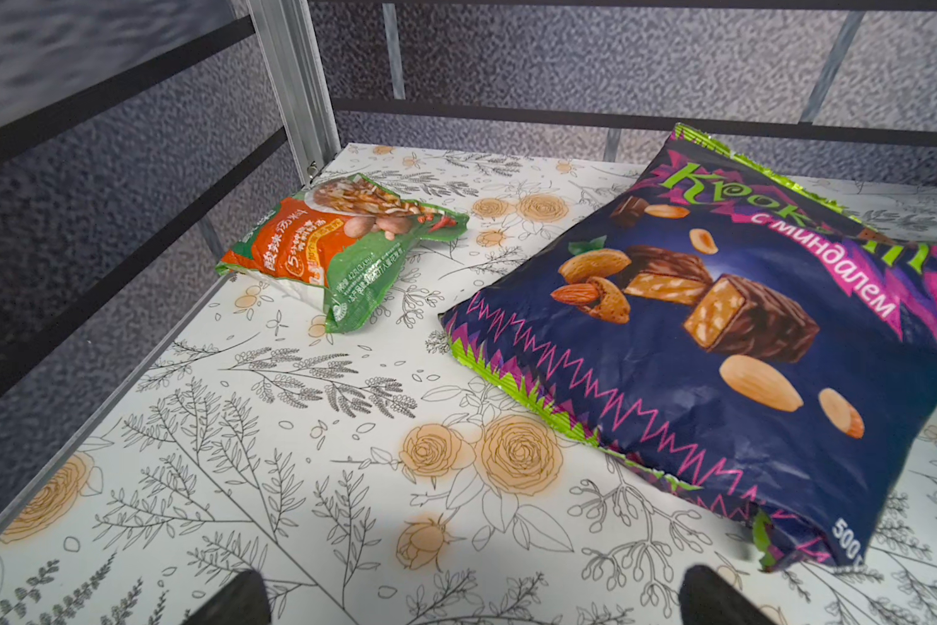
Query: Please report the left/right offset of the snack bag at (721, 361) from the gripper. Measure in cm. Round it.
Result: right 9
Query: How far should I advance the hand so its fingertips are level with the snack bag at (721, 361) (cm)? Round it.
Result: 8
